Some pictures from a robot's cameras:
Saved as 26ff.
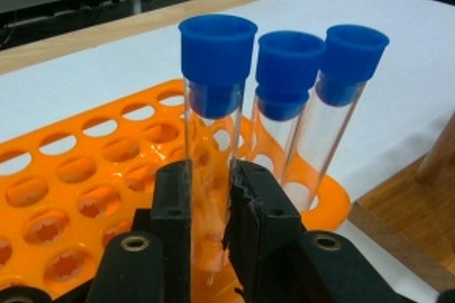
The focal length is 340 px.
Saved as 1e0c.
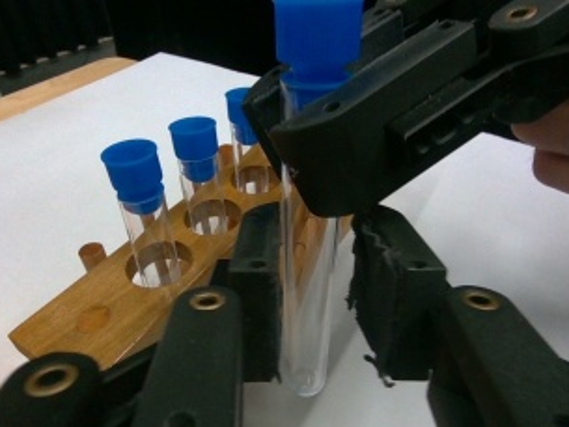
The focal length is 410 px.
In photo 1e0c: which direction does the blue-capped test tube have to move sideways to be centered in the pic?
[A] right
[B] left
[A] right
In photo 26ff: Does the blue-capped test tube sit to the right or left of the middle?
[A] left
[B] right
[B] right
